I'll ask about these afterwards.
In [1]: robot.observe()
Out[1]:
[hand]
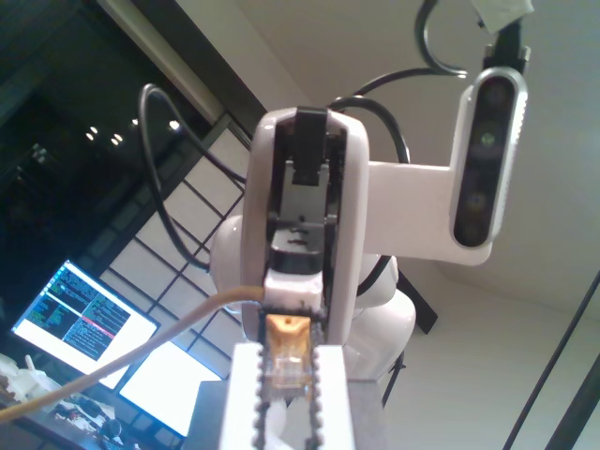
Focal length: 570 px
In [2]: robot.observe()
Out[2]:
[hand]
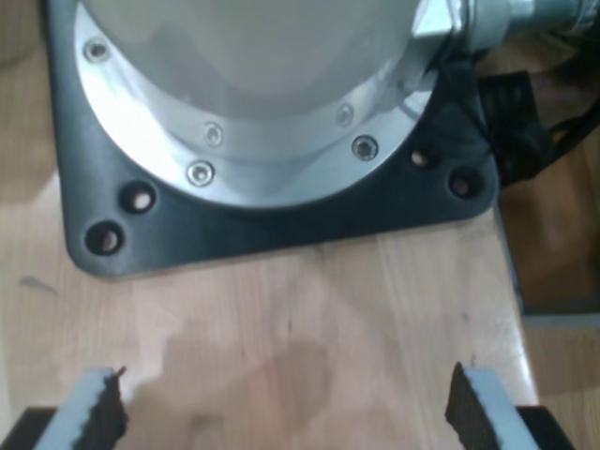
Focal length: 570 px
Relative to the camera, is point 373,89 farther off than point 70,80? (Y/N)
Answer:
N
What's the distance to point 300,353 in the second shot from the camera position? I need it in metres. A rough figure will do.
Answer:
0.2 m
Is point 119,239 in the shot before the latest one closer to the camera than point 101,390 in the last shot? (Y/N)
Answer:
N
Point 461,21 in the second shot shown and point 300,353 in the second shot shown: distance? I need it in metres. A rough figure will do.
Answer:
0.1 m
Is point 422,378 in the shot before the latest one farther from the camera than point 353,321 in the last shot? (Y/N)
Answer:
Y
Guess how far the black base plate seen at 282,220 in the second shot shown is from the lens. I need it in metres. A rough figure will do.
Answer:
0.2 m
